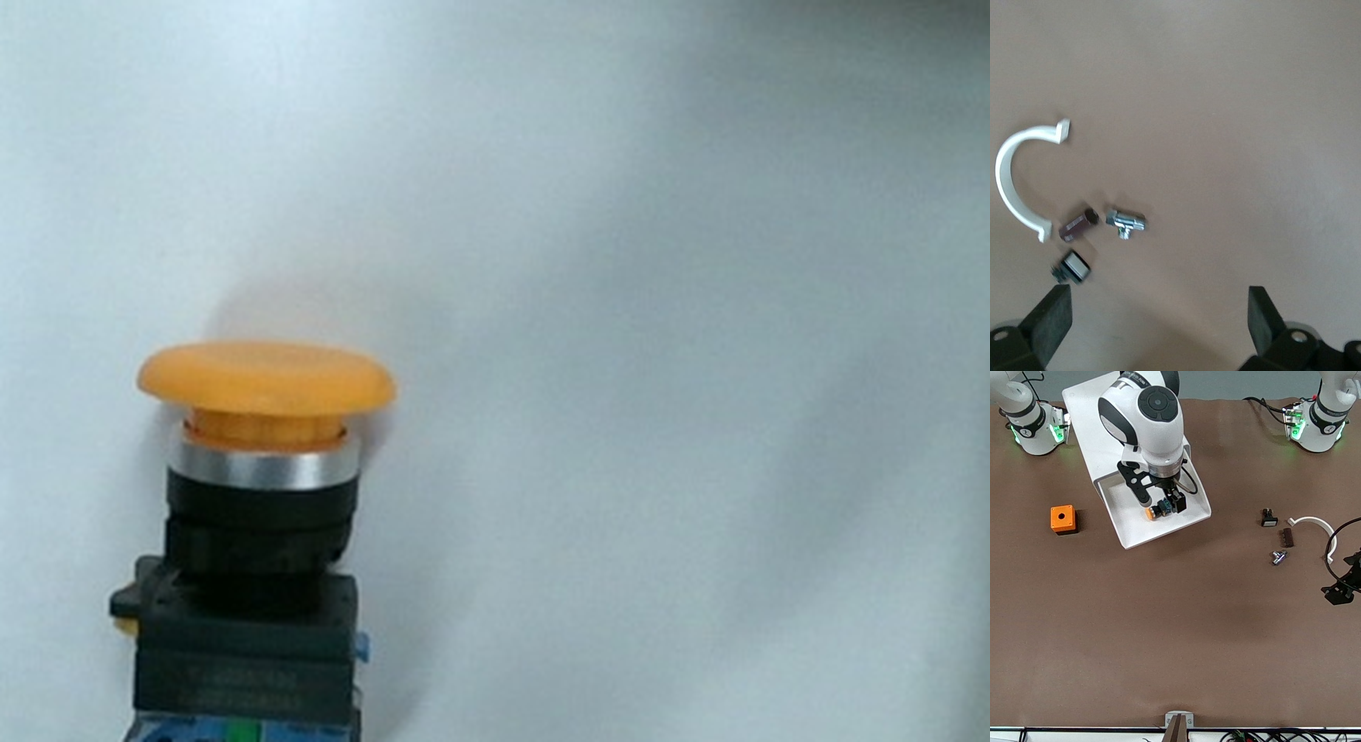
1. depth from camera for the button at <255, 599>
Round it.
approximately 18 centimetres
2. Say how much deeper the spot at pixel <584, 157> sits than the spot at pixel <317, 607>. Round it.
approximately 3 centimetres
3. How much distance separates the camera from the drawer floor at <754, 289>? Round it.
approximately 22 centimetres
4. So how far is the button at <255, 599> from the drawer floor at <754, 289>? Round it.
approximately 11 centimetres
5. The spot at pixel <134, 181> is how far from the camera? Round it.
approximately 20 centimetres
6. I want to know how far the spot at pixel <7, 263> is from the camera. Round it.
approximately 20 centimetres
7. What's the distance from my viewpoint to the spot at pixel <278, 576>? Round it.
approximately 19 centimetres
